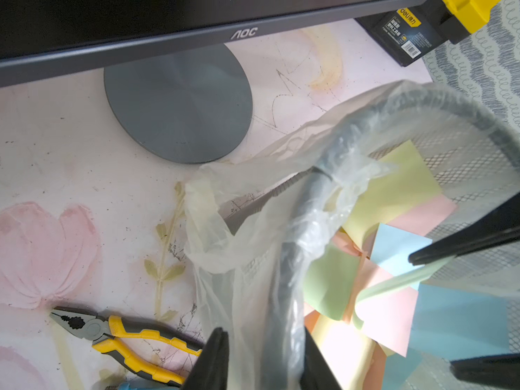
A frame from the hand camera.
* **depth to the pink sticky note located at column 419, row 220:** 19.1 cm.
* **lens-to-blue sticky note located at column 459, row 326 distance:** 18.9 cm.
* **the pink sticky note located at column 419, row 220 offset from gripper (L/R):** Right: 13.0 cm.
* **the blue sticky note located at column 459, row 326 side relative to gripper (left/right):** Right.
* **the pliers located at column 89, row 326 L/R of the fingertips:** Left.
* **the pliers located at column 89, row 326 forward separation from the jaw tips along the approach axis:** 10.7 cm.
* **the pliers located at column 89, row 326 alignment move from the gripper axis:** Left: 17.9 cm / down: 13.1 cm.
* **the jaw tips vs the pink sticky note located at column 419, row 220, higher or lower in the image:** Lower.
